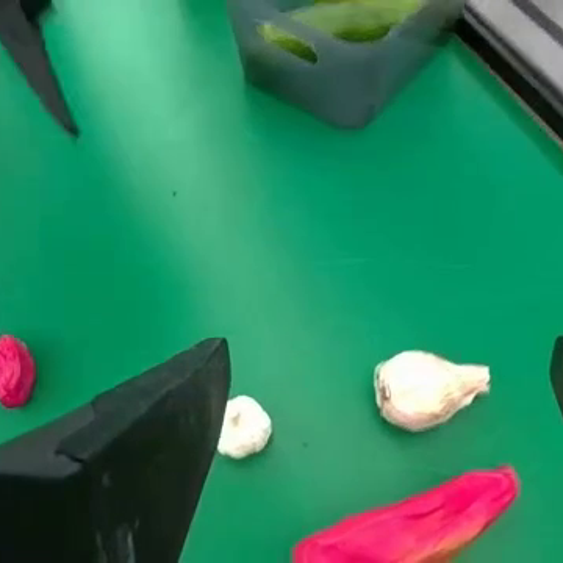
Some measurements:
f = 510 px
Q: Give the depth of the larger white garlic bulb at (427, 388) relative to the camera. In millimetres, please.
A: Maybe 268 mm.
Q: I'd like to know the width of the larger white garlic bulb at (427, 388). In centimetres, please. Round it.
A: About 4 cm.
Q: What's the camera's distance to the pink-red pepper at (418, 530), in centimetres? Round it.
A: Approximately 24 cm.
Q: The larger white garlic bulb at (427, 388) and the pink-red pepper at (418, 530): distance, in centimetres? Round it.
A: Approximately 7 cm.
